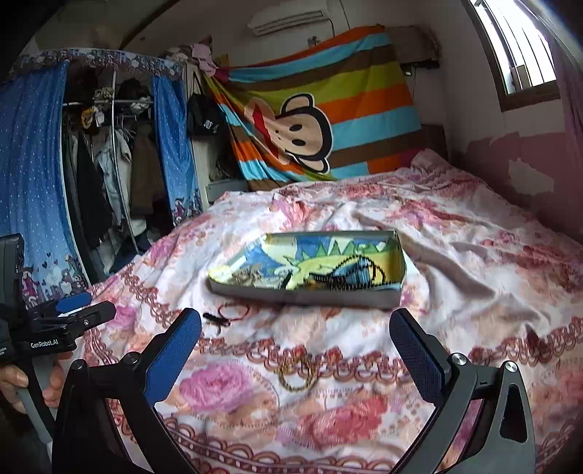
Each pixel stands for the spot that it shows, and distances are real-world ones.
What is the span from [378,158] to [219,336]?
5.400 ft

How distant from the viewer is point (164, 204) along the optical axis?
1.215 m

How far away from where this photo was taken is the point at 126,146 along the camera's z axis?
3.035 ft

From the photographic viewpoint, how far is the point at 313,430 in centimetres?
14.9

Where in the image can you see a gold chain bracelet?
(296, 376)

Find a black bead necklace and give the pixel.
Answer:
[359, 271]

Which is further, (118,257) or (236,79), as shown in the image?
(236,79)

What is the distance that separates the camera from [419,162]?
4.208ft

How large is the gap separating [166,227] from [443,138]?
2.189 metres

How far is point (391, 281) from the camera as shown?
350 millimetres

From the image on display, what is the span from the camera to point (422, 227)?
1.953 ft

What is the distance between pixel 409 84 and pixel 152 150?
196.2 cm

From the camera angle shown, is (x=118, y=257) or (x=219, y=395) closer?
(x=219, y=395)

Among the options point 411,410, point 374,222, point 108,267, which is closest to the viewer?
point 411,410

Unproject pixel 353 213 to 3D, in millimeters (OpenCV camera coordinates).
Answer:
(222, -120, 792)

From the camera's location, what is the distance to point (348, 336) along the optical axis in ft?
0.886

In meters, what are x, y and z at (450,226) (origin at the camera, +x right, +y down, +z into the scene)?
(0.501, -0.061, 0.586)

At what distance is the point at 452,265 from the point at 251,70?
190.2 centimetres

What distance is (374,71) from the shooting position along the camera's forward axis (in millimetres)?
1276
